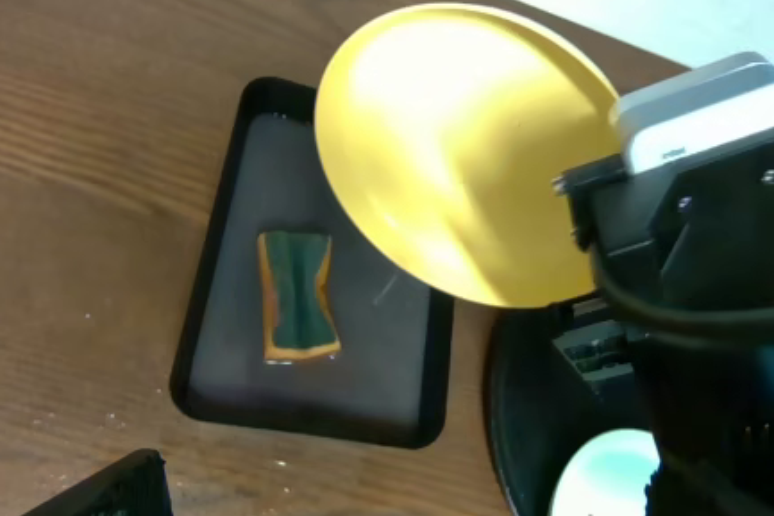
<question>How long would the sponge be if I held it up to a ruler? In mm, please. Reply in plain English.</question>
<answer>Probably 95 millimetres.</answer>
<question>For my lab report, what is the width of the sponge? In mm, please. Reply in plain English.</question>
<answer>Roughly 45 millimetres.</answer>
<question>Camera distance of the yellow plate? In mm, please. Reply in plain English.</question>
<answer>It's about 284 millimetres away.</answer>
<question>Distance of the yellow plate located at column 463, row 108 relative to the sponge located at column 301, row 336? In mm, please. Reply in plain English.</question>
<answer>Somewhere around 212 millimetres.</answer>
